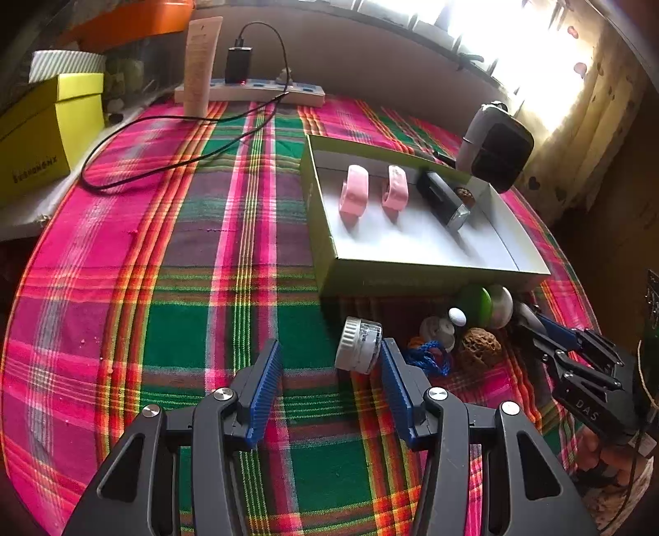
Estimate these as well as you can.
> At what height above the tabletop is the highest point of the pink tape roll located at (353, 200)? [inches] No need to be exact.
It reaches 1 inch.
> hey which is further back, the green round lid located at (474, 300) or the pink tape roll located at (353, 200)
The pink tape roll is further away.
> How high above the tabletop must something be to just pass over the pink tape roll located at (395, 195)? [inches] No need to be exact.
Its top is 1 inch up.
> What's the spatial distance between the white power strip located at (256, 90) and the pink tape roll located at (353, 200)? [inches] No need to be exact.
approx 12 inches
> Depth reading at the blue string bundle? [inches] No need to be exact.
Depth: 5 inches.
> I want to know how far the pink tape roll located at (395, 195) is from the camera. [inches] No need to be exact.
About 8 inches from the camera.
